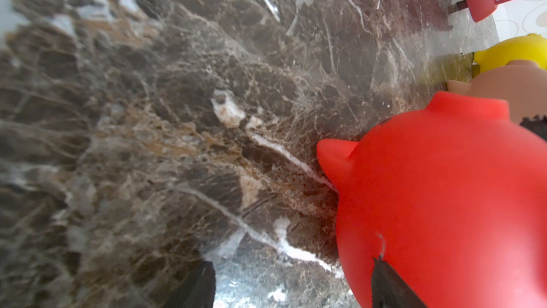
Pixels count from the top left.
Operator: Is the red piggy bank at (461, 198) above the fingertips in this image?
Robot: yes
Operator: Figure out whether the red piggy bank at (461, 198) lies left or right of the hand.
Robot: right
